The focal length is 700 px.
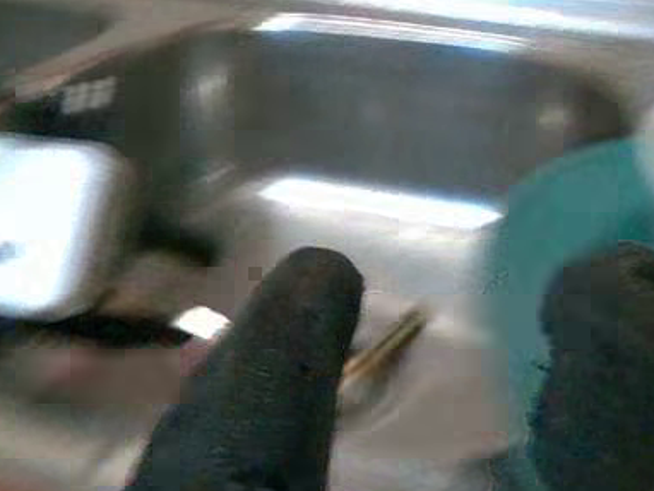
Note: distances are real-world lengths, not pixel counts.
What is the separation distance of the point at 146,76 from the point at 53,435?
0.355m

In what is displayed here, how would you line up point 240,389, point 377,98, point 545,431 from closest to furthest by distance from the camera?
point 240,389
point 545,431
point 377,98

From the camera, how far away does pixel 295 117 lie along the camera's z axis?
0.559 metres

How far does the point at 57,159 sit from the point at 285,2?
40.5 centimetres

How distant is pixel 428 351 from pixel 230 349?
39.7cm

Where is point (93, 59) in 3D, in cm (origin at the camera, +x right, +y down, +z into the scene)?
(-15.2, -12.3, 46.3)

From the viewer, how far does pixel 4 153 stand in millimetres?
202

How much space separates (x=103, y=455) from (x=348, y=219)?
0.388 meters

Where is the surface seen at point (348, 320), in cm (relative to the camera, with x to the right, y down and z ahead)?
(0.3, 1.0, 9.2)

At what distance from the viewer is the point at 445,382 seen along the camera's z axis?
1.442 feet

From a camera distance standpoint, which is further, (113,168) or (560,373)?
(113,168)

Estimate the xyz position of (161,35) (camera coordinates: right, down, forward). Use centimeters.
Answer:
(-11.9, -15.3, 50.7)

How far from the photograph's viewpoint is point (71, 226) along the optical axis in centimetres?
19.2

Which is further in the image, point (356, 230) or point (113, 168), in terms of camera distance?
point (356, 230)

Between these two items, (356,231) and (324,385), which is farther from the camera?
(356,231)

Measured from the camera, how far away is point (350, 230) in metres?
0.550

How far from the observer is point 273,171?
578 mm

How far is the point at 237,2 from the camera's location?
0.561 m

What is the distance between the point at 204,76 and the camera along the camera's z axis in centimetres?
53.3

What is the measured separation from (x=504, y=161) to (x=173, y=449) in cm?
48.0

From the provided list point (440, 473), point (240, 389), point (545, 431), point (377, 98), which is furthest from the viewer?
point (377, 98)

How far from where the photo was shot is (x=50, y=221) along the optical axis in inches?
7.62

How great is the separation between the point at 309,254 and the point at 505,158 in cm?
44.0
